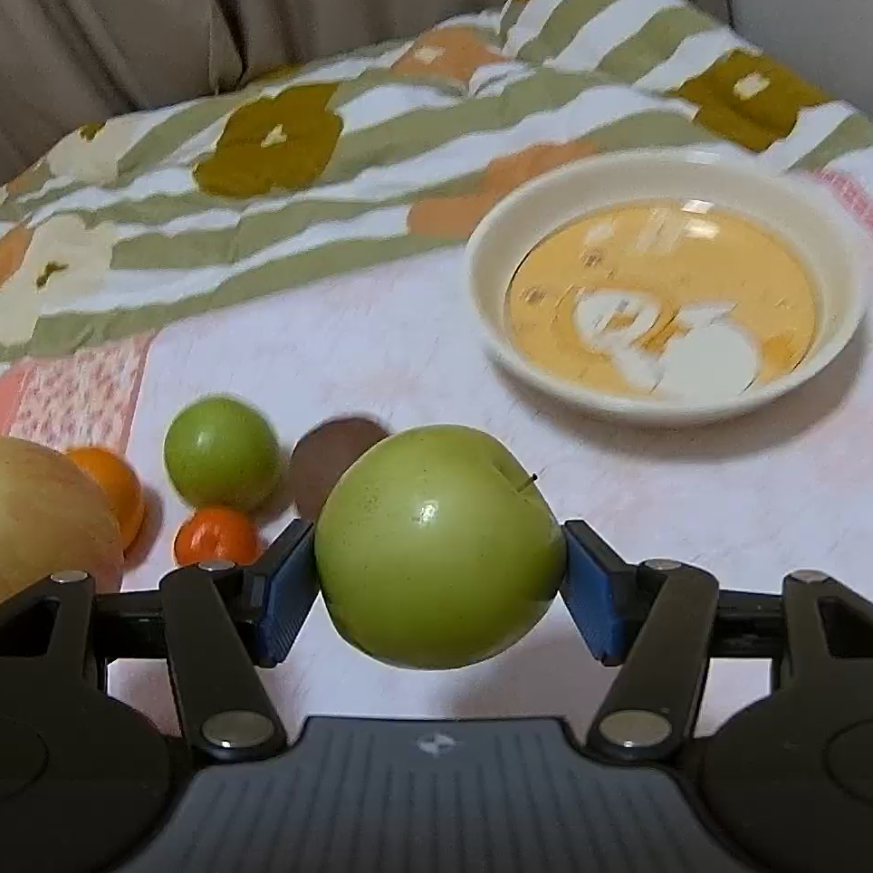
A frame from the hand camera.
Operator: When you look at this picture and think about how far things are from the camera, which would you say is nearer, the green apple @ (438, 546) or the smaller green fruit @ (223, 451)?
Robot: green apple
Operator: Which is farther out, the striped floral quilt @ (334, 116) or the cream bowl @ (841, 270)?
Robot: striped floral quilt
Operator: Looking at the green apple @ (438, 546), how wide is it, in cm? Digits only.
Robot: 4.7
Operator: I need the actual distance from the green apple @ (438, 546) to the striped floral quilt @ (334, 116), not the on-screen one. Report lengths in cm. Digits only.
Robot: 88.8
